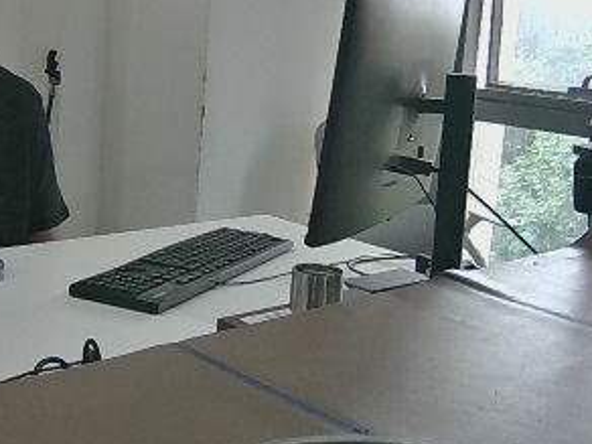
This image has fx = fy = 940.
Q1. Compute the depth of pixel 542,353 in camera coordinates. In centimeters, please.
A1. It's about 90 cm away.

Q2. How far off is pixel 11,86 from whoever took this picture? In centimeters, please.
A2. It's roughly 159 cm from the lens.

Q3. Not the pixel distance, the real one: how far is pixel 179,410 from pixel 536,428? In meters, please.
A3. Somewhere around 0.27 m.

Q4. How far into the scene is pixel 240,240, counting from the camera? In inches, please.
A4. Its depth is about 63 in.

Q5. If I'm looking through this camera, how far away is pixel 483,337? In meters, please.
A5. Approximately 0.93 m.

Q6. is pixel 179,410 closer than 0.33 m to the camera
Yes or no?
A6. No

